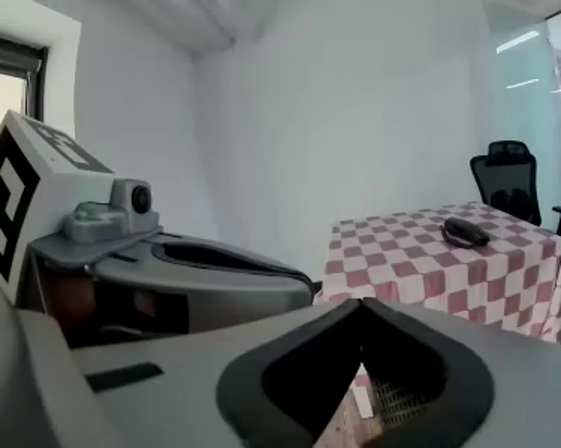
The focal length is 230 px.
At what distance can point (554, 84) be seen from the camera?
79.7 centimetres

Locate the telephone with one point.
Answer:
(466,235)

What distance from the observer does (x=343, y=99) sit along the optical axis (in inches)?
54.68

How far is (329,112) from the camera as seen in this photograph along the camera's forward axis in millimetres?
1439

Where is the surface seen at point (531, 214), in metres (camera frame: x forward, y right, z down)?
(0.931, 1.681, 0.011)

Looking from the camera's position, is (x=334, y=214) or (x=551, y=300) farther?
(x=334, y=214)

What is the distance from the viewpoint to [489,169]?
1065 mm

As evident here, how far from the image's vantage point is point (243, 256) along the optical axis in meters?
0.141

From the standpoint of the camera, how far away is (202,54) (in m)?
1.504

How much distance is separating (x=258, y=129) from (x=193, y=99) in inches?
22.72

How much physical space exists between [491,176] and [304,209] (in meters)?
1.396

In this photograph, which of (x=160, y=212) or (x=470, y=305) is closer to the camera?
(x=470, y=305)

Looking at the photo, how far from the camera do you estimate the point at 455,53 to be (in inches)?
41.41

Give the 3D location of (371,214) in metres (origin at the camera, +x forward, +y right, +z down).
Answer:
(1.587, 0.666, -0.061)

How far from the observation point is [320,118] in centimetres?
146.5

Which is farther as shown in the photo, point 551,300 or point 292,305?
point 551,300

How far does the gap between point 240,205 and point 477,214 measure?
1.562m

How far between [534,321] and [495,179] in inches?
42.46
